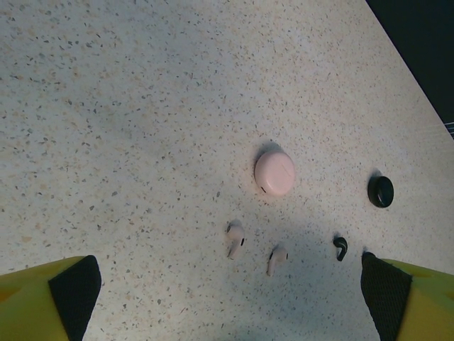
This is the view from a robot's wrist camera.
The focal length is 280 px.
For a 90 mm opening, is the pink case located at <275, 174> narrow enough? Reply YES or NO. YES
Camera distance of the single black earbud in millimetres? 361 mm
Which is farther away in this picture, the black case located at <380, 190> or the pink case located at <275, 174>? The black case
